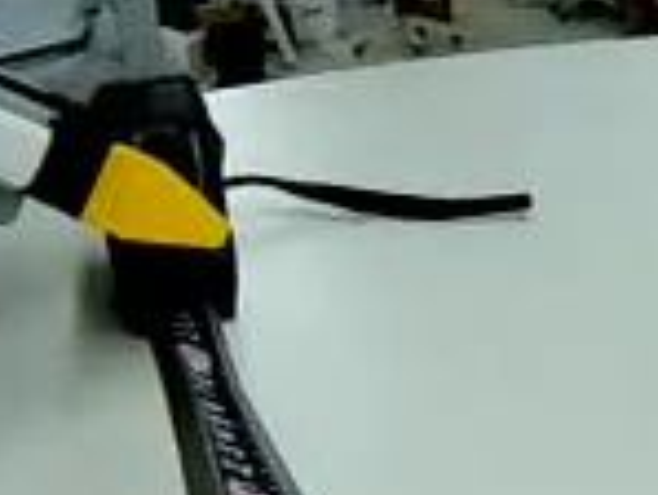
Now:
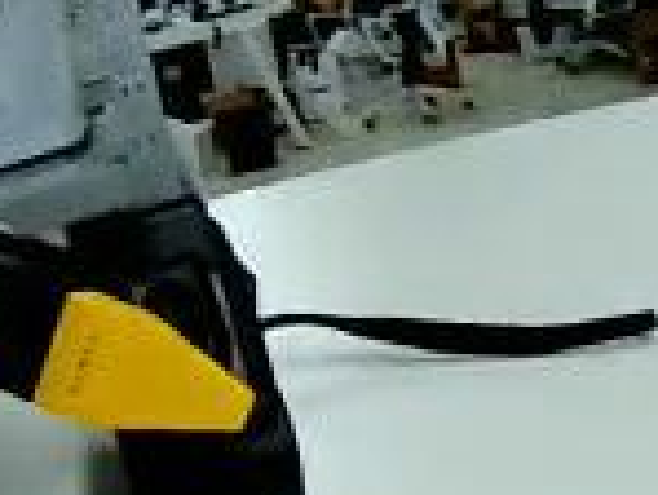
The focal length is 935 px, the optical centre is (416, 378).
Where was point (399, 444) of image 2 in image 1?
[322, 272]
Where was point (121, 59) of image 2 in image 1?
out of view
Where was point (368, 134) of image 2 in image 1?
[356, 58]
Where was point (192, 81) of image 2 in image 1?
out of view
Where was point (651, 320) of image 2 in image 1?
[530, 203]
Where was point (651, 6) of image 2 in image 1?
out of view
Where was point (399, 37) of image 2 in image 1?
out of view
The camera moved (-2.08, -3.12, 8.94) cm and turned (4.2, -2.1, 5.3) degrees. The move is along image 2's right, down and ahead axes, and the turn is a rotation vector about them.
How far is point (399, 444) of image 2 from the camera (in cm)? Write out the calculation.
In image 1: (322, 272)
Lens distortion: small
Without the rotation = (322, 272) rotated by (-4.2, 2.1, -5.3) degrees = (351, 349)
Disparity in y = 349 − 444 = -95 px
Pixels from centre = 349 − 378 = -29 px
Depth = (focal length × move down − pixels from centre × move ahead) ÷ disparity = (935 × (-3.12) − (-29) × 8.94) ÷ (-95) = (-2917.2 − (-259.26)) ÷ (-95) = -2657.94 ÷ (-95) = 28.0 cm
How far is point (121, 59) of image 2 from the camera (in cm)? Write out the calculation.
In image 1: out of view, so can't triangulate
Depth by eye ≈ 98.6 cm
